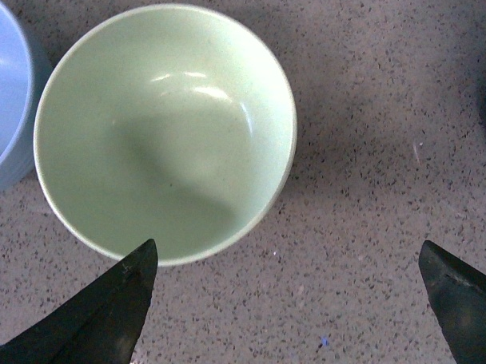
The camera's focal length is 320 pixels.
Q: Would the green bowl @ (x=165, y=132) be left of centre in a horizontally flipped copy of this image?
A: no
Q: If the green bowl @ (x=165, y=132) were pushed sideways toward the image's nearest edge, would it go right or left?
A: left
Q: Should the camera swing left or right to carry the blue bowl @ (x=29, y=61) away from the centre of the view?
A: right
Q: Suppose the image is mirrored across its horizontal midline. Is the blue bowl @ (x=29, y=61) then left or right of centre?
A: left
